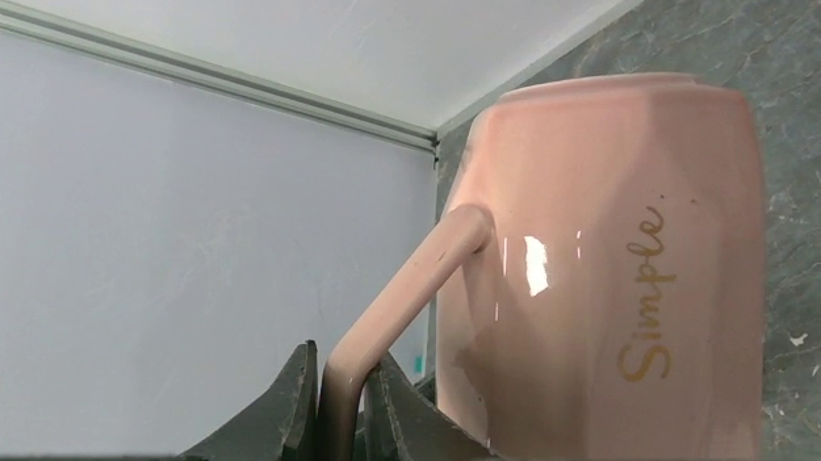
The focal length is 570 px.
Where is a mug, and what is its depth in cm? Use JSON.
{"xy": [590, 258], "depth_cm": 11.4}
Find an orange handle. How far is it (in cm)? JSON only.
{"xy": [461, 231], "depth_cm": 12.6}
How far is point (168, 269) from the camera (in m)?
0.786
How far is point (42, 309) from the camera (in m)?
0.718
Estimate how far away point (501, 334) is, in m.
0.128
